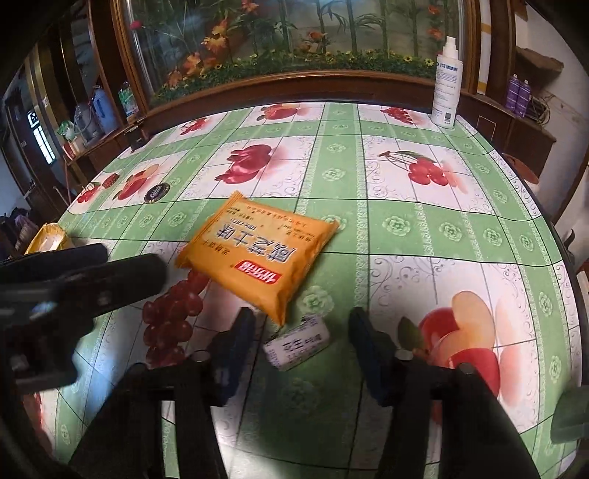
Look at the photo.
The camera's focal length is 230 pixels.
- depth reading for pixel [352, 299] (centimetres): 13.5
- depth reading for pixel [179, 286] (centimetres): 15.2
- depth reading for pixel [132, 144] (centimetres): 40.2
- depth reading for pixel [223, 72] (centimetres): 82.9
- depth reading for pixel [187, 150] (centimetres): 31.0
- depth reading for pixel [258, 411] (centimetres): 9.9
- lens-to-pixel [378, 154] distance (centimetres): 23.2
